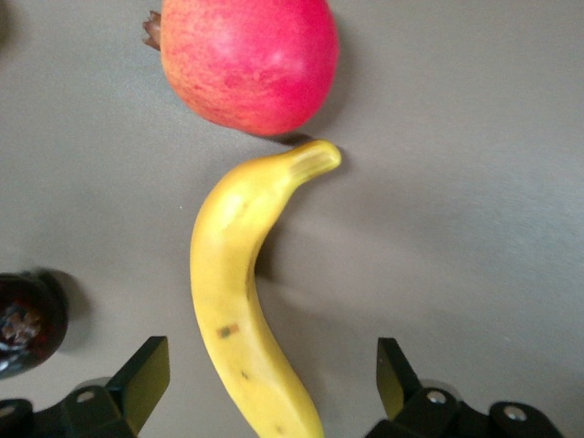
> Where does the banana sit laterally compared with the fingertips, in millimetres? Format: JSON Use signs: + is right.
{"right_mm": -19}
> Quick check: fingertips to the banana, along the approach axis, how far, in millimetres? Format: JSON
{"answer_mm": 25}
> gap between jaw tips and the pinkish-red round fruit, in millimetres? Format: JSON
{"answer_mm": 127}
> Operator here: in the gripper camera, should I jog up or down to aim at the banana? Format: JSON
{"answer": "up"}
